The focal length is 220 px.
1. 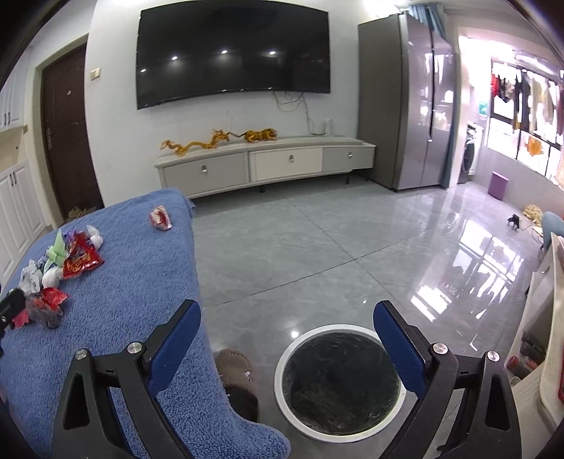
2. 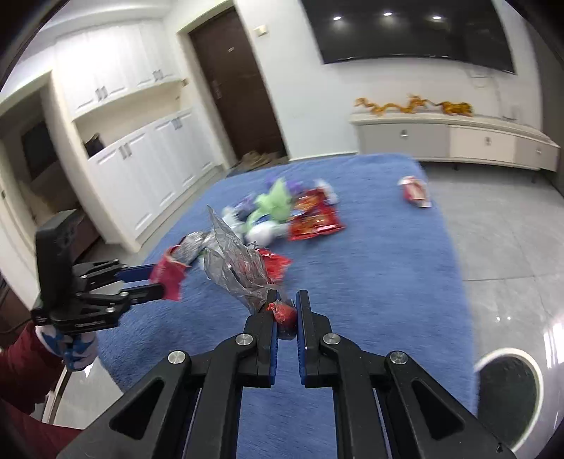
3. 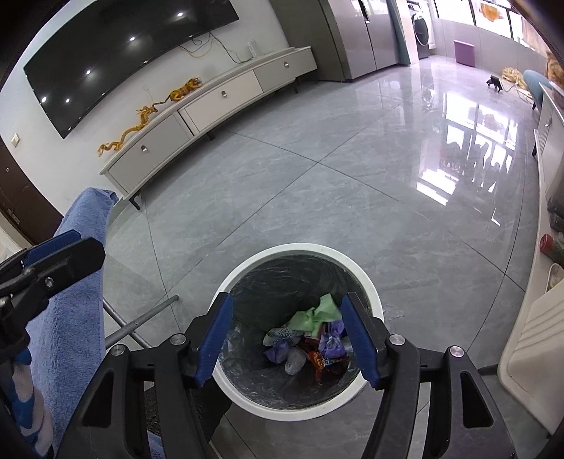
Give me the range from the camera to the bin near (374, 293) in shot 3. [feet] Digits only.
0.8
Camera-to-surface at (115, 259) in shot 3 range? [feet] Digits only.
3.3
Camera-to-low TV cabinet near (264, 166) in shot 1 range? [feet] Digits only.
4.9
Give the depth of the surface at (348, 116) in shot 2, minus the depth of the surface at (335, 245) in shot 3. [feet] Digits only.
2.5
